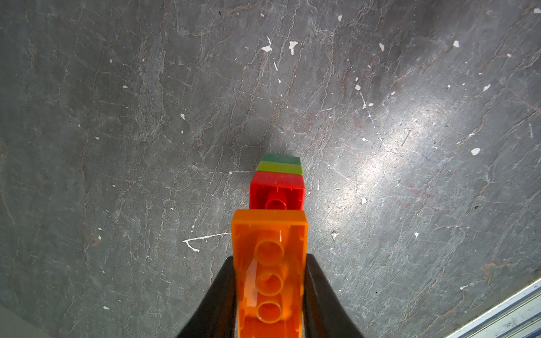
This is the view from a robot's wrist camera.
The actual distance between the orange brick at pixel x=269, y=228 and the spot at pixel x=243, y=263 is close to 1.9 centimetres.
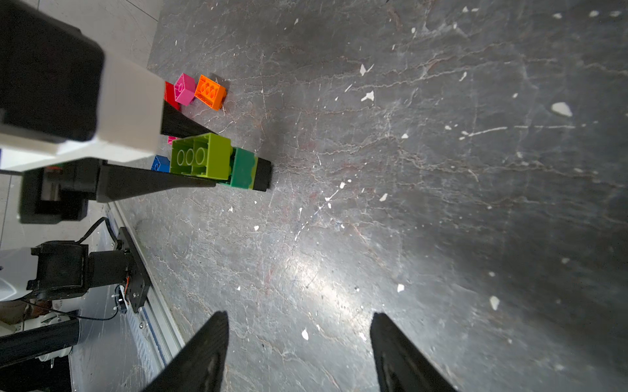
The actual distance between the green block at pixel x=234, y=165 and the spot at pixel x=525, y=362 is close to 22.5 centimetres.
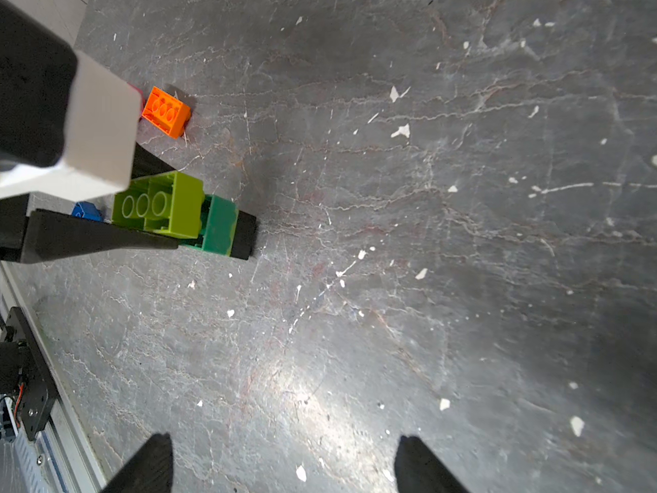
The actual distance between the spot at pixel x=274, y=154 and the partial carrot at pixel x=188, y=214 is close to 9.3 centimetres.
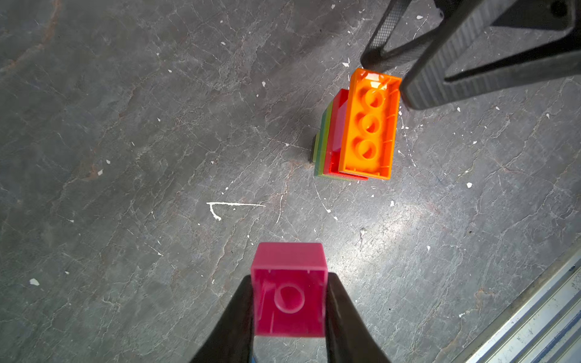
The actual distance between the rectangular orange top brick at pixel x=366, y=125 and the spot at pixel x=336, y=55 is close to 17.6 centimetres.
